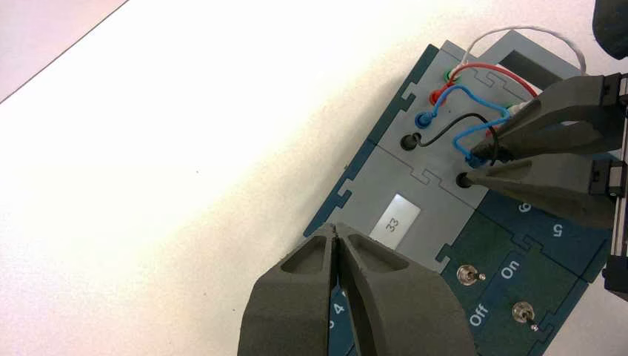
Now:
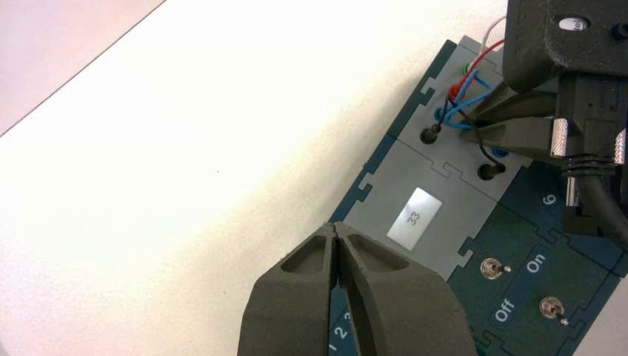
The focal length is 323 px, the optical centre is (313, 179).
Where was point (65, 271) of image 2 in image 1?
[37, 272]
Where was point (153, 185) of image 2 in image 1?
[130, 185]
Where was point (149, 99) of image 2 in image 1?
[124, 95]
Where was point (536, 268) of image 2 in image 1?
[510, 274]
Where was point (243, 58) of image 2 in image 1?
[223, 54]
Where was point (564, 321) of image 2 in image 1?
[534, 326]
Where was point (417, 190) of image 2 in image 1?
[396, 196]
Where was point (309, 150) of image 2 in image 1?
[291, 150]
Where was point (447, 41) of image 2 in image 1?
[429, 46]
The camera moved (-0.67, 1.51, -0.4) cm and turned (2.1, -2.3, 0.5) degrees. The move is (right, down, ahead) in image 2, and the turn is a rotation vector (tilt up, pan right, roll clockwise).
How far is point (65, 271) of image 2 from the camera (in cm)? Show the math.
Same point in image 1: (37, 272)
Lens distortion: small
Without the rotation = (37, 272) rotated by (-2.1, 2.3, -0.5) degrees = (57, 284)
Shift in y = 284 - 271 = 13 px
Pixels from centre = 284 - 179 = 105 px
Depth = (focal length * move down - pixels from centre * move ahead) / shift = (323 * 1.51 - 105 * (-0.4)) / 13 = (487.73 - (-42)) / 13 = 529.73 / 13 = 40.7 cm
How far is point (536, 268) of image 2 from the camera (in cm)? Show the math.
Same point in image 1: (510, 274)
Lens distortion: small
Without the rotation = (510, 274) rotated by (-2.1, 2.3, -0.5) degrees = (532, 288)
Shift in y = 288 - 268 = 20 px
Pixels from centre = 288 - 179 = 109 px
Depth = (focal length * move down - pixels from centre * move ahead) / shift = (323 * 1.51 - 109 * (-0.4)) / 20 = (487.73 - (-43.6)) / 20 = 531.33 / 20 = 26.6 cm
